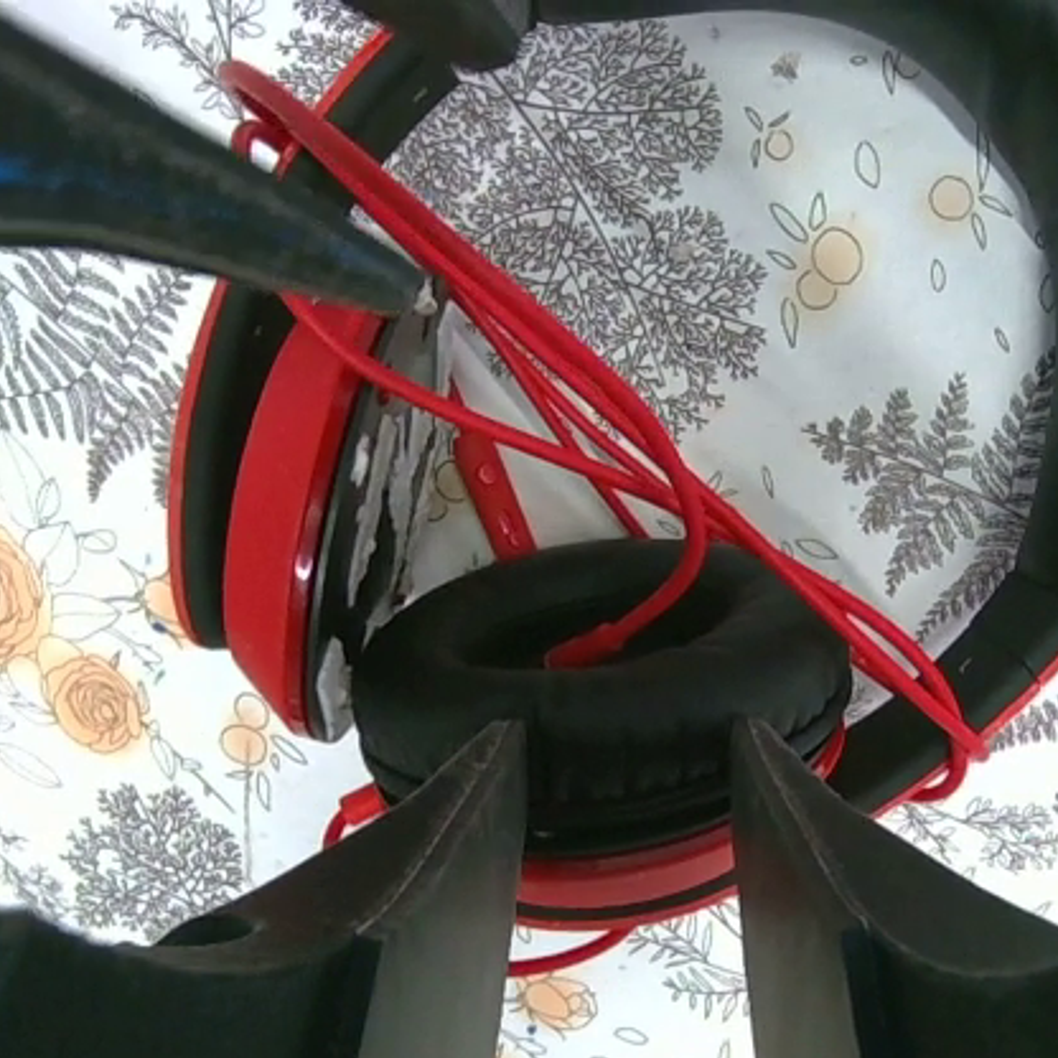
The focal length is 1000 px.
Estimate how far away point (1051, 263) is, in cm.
19.0
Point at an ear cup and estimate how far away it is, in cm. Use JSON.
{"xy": [624, 736], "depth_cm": 15.6}
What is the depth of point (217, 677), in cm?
25.2
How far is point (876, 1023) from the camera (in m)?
0.062
